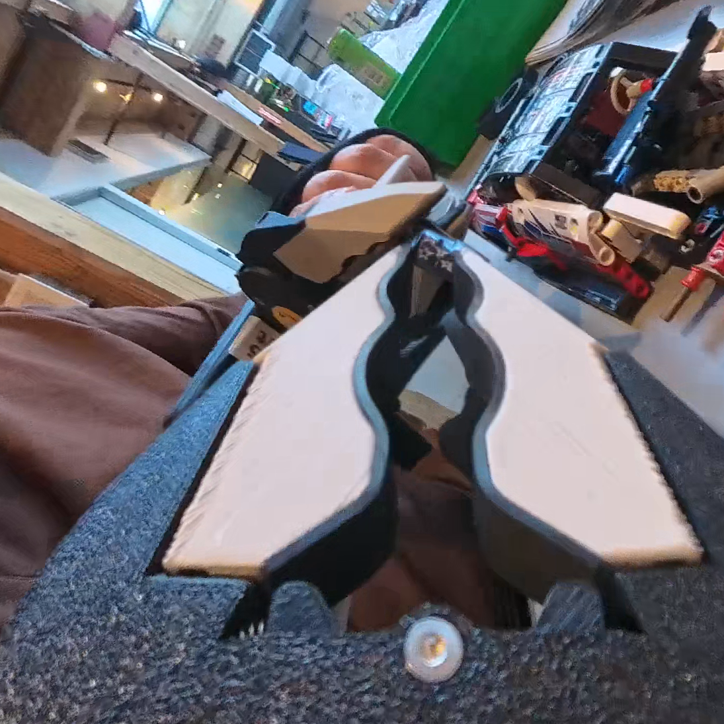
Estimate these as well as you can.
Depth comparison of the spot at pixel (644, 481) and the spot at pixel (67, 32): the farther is the spot at pixel (67, 32).
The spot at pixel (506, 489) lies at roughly 72 mm from the camera.
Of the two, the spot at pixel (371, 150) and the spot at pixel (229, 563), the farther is the spot at pixel (371, 150).
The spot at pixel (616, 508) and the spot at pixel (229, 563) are 49 mm apart.
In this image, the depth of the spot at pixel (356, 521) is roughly 72 mm.
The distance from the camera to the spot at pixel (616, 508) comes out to 68 mm.
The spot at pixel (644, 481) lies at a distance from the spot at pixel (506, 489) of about 19 mm.
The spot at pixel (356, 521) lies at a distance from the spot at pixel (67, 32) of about 5885 mm.
